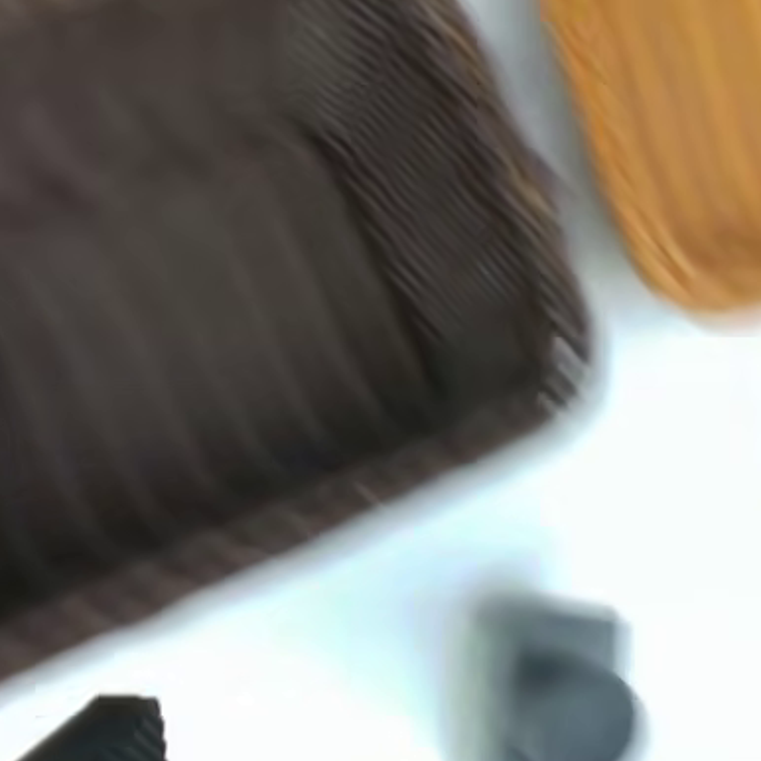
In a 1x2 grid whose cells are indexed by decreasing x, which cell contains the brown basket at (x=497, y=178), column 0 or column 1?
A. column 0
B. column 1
A. column 0
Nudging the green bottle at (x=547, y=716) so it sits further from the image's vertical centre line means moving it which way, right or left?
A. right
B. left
A. right
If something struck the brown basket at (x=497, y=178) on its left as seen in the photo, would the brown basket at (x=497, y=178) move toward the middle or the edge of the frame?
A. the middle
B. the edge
B. the edge
